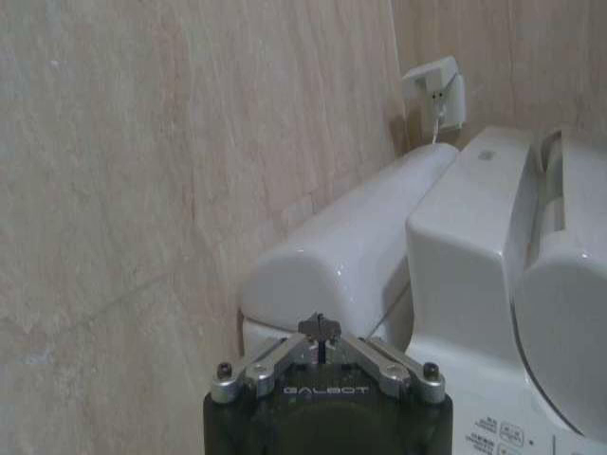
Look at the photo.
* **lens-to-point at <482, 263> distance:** 206 mm
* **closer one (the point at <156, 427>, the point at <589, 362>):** the point at <589, 362>
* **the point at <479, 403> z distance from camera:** 201 mm
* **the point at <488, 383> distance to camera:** 211 mm
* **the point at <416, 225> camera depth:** 226 mm
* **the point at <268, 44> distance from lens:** 407 mm
